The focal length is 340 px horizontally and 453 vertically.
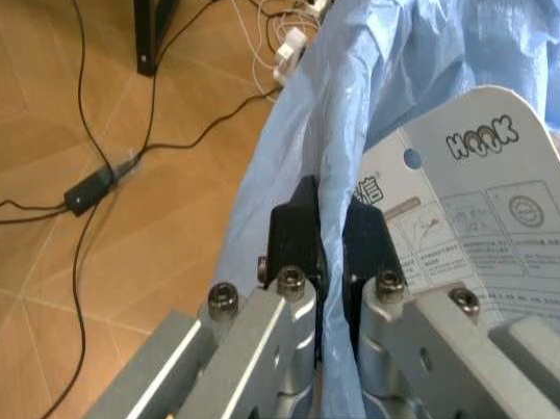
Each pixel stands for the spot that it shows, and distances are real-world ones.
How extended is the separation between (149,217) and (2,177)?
1.239 ft

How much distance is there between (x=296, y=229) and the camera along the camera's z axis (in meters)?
0.104

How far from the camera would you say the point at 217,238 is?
3.255 ft

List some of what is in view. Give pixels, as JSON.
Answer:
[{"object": "white printed card", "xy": [482, 216]}]

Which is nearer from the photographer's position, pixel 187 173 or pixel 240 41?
pixel 187 173

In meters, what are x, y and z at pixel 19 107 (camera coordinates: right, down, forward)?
(-0.769, -0.227, 1.015)

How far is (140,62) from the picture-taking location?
115.0 cm

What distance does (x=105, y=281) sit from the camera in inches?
34.09

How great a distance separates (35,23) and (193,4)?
0.565 m

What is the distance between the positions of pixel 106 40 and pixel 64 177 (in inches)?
18.52

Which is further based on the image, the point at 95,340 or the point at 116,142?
the point at 116,142

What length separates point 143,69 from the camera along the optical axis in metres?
1.166

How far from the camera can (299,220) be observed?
105mm

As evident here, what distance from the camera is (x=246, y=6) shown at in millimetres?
1525

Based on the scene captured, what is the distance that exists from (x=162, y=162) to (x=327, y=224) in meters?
1.033

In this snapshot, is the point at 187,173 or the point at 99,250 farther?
the point at 187,173

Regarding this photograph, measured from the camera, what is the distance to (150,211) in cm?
97.7

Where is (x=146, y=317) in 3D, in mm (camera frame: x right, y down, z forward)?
(-330, 201, 853)
